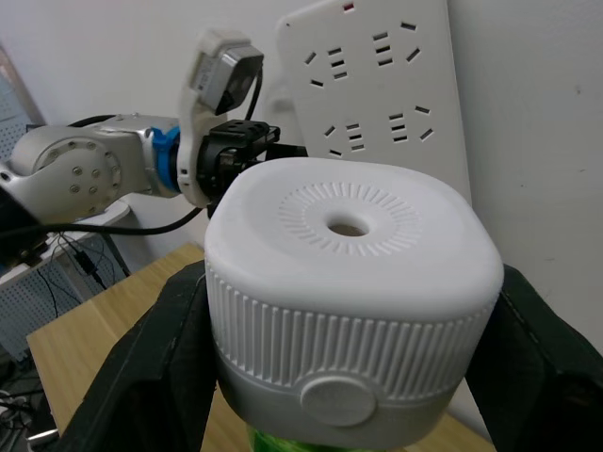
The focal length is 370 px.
### which one is more distant pixel x=382, y=416 or pixel x=391, y=137
[A] pixel x=391, y=137
[B] pixel x=382, y=416
A

### depth of pixel x=471, y=15
[A] 9.3 cm
[B] 19.4 cm
[C] 85.2 cm
[D] 40.7 cm
B

### If I'm looking through this camera, how far away is pixel x=360, y=15?
[A] 19.9 cm
[B] 10.5 cm
A

